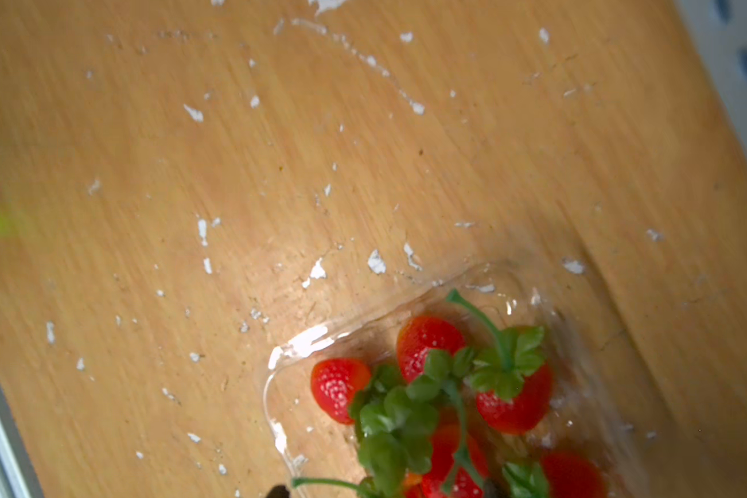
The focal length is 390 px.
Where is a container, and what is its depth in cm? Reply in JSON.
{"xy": [527, 289], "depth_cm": 13.5}
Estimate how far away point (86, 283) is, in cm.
20.1
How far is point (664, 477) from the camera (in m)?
0.124
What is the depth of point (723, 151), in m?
0.116
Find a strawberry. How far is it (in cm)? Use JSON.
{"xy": [340, 377], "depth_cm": 13.9}
